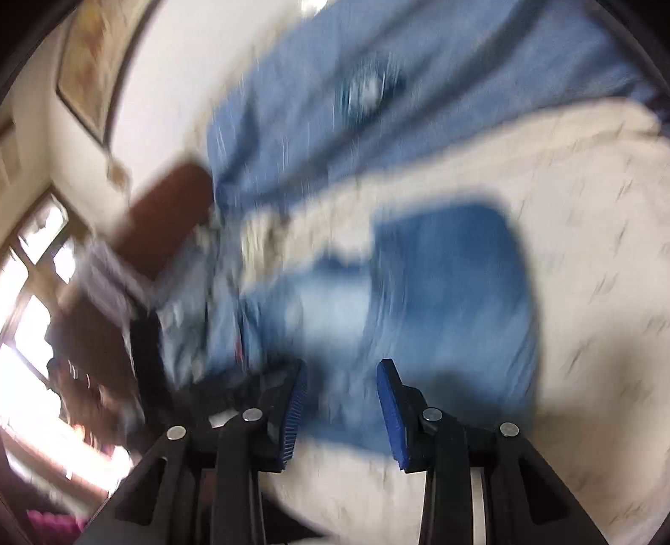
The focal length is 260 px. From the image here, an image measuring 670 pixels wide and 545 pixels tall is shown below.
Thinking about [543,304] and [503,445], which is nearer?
[503,445]

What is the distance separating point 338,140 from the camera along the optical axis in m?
0.46

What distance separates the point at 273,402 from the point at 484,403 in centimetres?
12.8

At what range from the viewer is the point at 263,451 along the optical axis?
64mm

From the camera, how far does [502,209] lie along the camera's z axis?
0.745 ft

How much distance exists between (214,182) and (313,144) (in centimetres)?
33.9

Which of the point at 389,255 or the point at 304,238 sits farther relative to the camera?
the point at 304,238

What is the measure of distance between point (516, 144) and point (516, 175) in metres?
0.07

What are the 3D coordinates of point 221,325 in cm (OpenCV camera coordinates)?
(-20.0, 9.0, 42.4)

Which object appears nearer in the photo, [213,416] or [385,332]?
[213,416]

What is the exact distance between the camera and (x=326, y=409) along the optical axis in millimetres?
211

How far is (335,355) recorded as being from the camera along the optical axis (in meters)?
0.25

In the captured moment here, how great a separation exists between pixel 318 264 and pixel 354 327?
0.371 feet

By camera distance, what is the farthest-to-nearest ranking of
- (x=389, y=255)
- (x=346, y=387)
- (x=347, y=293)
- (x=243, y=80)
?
1. (x=243, y=80)
2. (x=347, y=293)
3. (x=389, y=255)
4. (x=346, y=387)

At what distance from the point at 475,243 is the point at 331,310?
0.17 meters

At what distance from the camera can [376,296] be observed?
255 mm

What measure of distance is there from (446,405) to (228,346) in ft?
1.07

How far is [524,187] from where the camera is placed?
0.22 metres

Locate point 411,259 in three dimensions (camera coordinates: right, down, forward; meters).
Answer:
(0.069, -0.013, 0.227)

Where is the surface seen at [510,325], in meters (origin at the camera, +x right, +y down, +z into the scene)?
(0.120, 0.033, 0.146)

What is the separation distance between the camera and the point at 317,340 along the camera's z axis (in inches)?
11.02

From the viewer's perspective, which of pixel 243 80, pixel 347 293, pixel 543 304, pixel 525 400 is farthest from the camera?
pixel 243 80

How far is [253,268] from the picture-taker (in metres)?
0.54
